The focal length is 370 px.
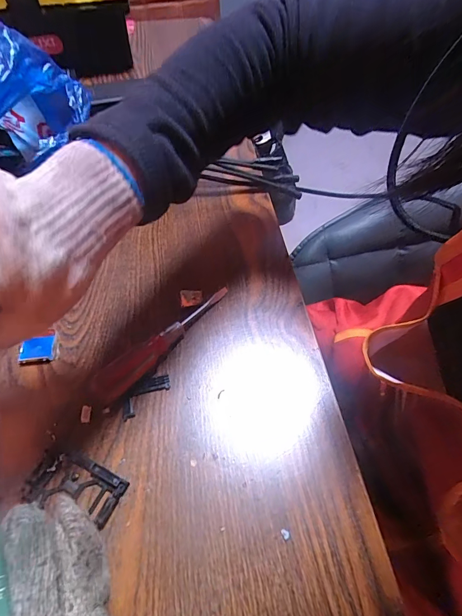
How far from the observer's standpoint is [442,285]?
24.5 centimetres

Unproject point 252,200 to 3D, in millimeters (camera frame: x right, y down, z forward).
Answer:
(25, -123, 420)

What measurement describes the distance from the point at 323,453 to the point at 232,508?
0.238ft

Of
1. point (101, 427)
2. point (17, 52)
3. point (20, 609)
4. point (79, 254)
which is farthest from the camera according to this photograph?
point (17, 52)

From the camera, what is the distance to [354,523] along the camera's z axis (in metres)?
0.235

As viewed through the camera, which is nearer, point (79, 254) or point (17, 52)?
point (79, 254)

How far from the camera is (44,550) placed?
0.155m

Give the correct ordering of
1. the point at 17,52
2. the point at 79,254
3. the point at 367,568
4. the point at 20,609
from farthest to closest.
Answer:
the point at 17,52
the point at 367,568
the point at 79,254
the point at 20,609

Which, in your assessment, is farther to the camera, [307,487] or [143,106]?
[307,487]

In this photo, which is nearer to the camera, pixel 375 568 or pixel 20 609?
pixel 20 609

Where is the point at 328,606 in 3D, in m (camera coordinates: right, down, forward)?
(0.056, 0.172, 0.211)

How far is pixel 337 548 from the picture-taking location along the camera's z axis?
0.747ft

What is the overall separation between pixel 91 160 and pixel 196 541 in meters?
0.231

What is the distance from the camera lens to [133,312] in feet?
1.095

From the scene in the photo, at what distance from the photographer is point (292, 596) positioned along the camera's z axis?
213mm

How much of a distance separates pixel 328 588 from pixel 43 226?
10.02 inches

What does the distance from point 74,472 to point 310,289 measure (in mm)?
482

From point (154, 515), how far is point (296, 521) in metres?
0.092

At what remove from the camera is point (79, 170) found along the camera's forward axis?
7.28 inches

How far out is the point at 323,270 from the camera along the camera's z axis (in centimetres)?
63.3

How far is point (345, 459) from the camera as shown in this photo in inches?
10.15

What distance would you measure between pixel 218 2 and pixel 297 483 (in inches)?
54.02

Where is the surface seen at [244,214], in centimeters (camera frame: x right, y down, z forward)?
(1.5, -10.4, 40.7)
